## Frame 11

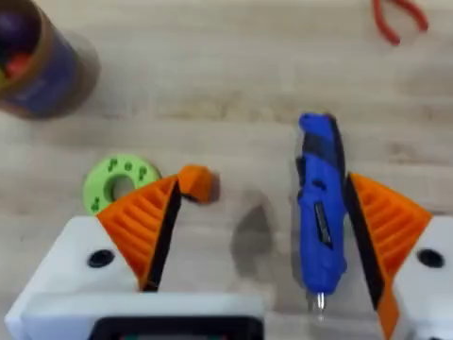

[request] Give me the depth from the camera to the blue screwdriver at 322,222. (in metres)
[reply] 0.352
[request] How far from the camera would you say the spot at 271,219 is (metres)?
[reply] 0.404
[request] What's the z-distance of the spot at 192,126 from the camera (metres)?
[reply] 0.448
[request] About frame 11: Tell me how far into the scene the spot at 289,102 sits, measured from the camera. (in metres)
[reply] 0.437
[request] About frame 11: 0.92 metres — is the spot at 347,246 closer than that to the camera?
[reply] yes
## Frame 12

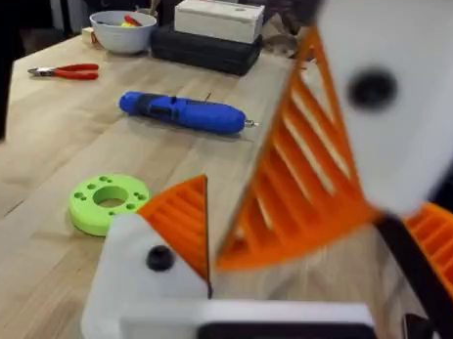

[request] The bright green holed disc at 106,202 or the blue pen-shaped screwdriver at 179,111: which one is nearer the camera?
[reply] bright green holed disc
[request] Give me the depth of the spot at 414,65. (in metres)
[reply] 0.094
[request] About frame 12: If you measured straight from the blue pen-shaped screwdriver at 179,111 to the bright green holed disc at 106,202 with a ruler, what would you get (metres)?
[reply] 0.209
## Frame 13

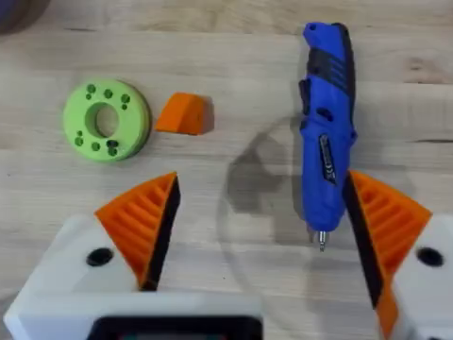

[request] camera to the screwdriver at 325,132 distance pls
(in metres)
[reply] 0.321
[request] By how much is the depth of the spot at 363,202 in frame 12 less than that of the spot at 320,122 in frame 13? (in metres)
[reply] 0.208
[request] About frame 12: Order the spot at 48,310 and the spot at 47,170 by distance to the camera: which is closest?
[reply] spot at 48,310
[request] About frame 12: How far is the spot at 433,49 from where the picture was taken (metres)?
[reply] 0.091
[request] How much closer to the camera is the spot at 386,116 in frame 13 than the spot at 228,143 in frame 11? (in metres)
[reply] 0.084
